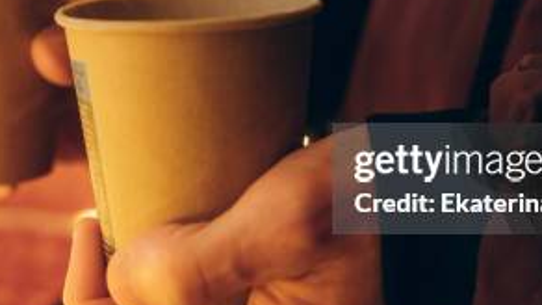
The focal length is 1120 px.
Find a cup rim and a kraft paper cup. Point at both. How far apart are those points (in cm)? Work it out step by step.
Cup rim: at (190, 25), depth ~ 31.9 cm
Kraft paper cup: at (186, 97), depth ~ 33.1 cm
Offset across the image ~ 2.1 cm
Depth offset = 33.1 - 31.9 = 1.2 cm
Straight-line distance = sqrt(offset across the image**2 + depth offset**2) = sqrt(2.1**2 + 1.2**2) = 2.4 cm
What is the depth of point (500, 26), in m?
0.43
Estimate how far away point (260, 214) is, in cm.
32.7
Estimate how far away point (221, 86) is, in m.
0.33
